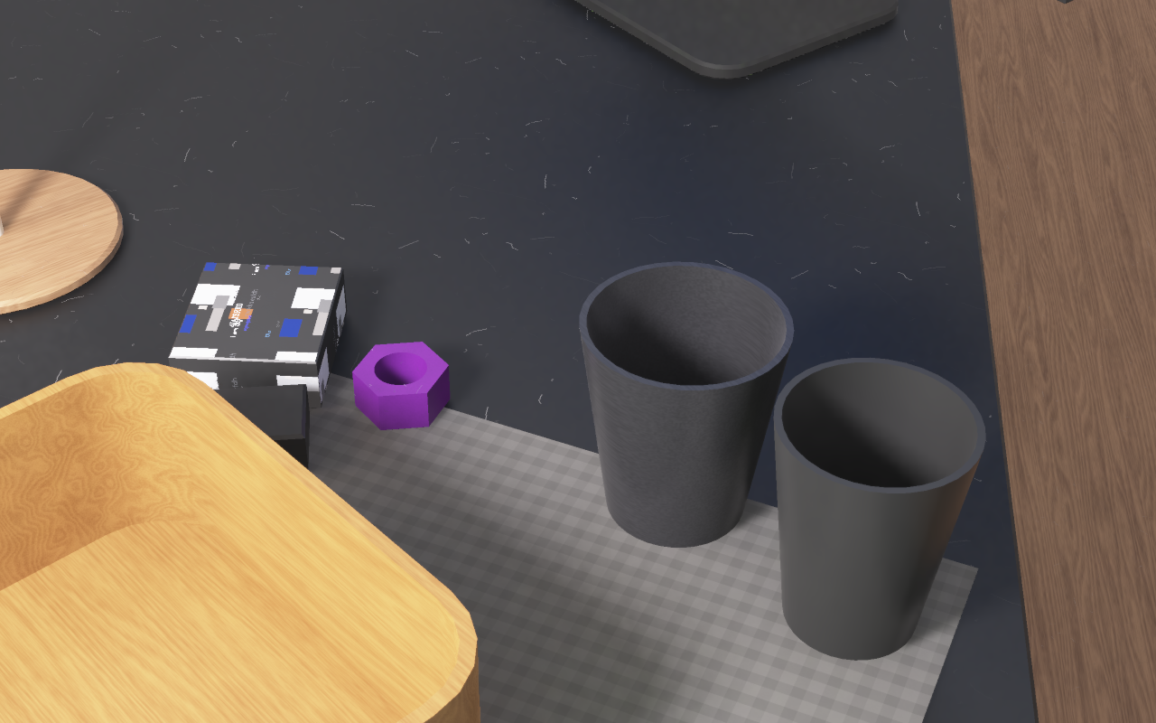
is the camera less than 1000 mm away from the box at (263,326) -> Yes
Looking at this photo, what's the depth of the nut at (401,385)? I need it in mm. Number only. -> 774
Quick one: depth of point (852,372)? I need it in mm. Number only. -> 664
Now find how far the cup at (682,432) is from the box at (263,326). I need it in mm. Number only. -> 231
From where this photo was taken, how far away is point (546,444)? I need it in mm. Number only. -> 774
